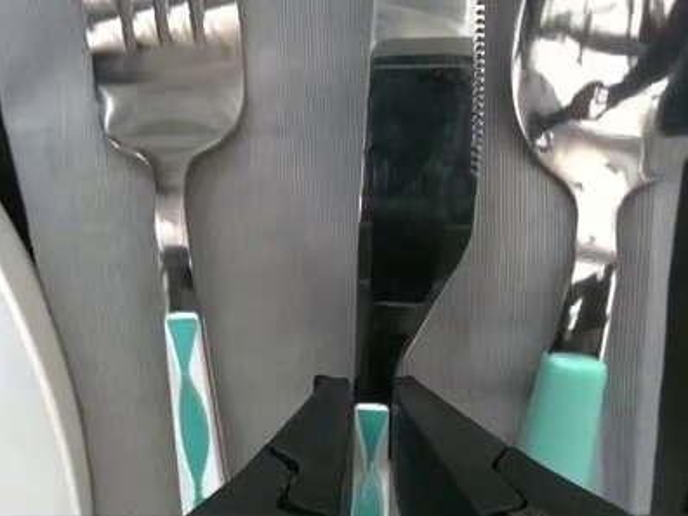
How far above or below the gripper's pointing line is the grey napkin at (280,261) in the wrist camera image?
Answer: 3 cm up.
Quick one: lateral offset from the jaws to the grey napkin at (280,261)?
Answer: 2 cm to the left.
What's the horizontal offset of the spoon at (567,141) from the tool tip in this view?
Answer: 3 cm to the right.
Camera view: the fork at (167,105) left or right of the gripper?
Answer: Left.
In this image, is the knife at (410,207) less than 2 cm from the tips of the fingers? True or false?
Answer: False.
gripper cam: up or down to line up with the spoon at (567,141)?
Answer: Up.
Determine if the end effector, advanced 3 cm along its pointing direction, would still be short of the fork at (167,105). True or false?
Answer: False.
